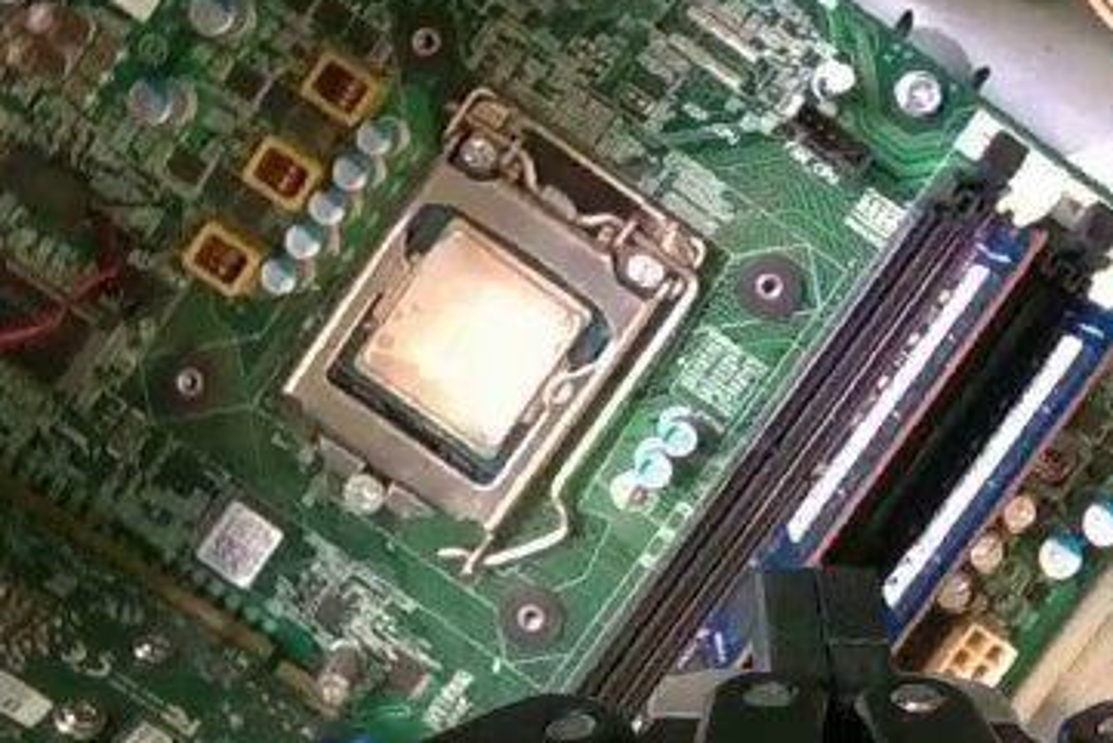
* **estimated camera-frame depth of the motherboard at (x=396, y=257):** 8.5 in
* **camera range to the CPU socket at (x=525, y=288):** 8.4 in
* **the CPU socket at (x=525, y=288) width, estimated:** 2.0 in
